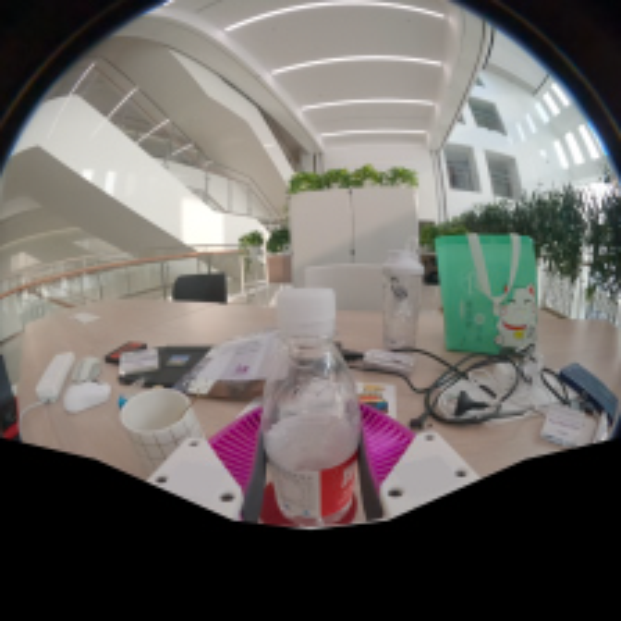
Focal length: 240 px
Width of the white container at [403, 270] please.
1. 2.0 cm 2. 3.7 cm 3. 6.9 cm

3

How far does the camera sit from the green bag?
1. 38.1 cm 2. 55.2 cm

1

